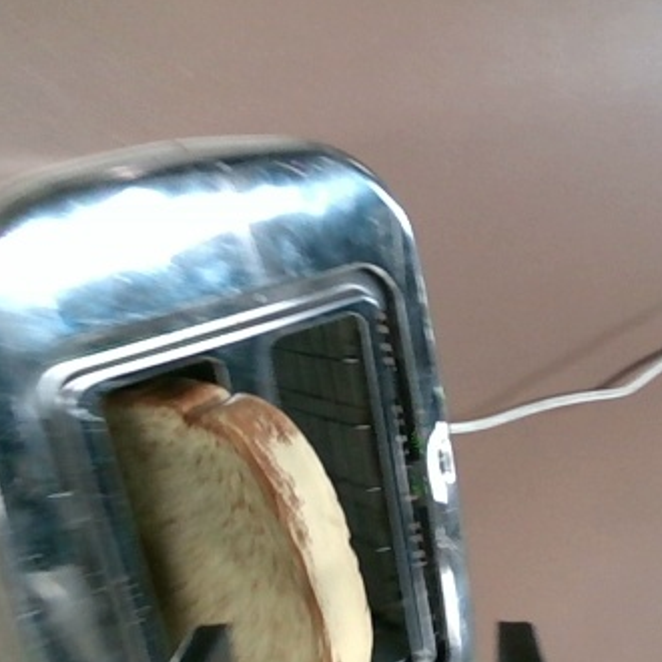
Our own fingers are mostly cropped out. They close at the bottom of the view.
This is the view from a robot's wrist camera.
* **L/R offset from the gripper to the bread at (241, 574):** 35 mm left
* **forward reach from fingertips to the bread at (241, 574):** 42 mm
